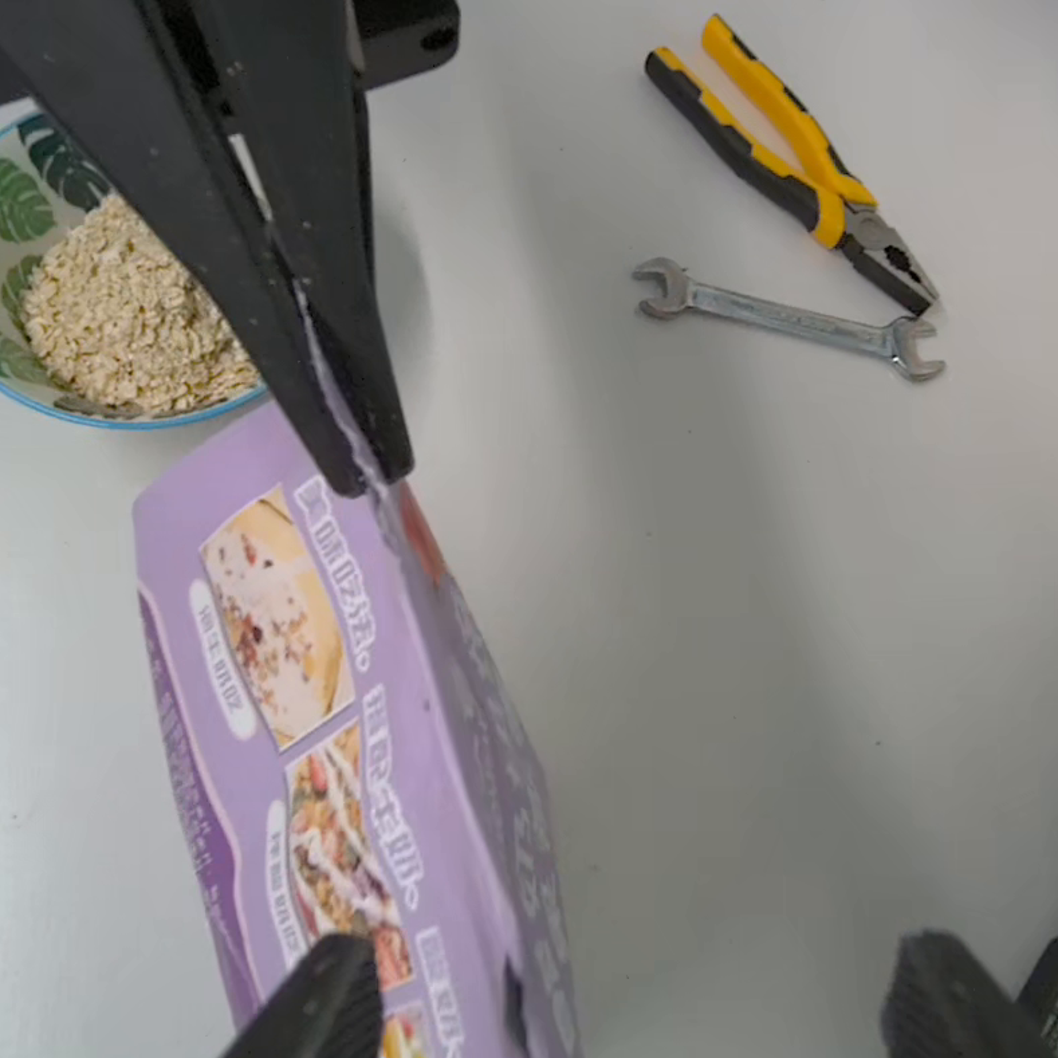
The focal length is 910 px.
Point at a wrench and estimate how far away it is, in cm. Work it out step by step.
Position in the image: (891, 339)
Opposite edges: (660, 287), (918, 350)
Size in the image = sqrt((918 - 660)^2 + (350 - 287)^2) = 266 px
Real size ≈ 12.5 cm
Depth = focal length * real size / size in the image = 910 * 12.5 / 266 = 42.8 cm
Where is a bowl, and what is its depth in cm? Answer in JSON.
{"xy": [23, 189], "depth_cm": 30.8}
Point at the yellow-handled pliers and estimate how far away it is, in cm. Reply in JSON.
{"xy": [810, 189], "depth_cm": 42.8}
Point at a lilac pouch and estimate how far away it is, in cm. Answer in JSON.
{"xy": [354, 765], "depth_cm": 15.9}
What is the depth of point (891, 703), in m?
0.367
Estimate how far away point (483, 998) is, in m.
0.134
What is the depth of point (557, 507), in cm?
36.0
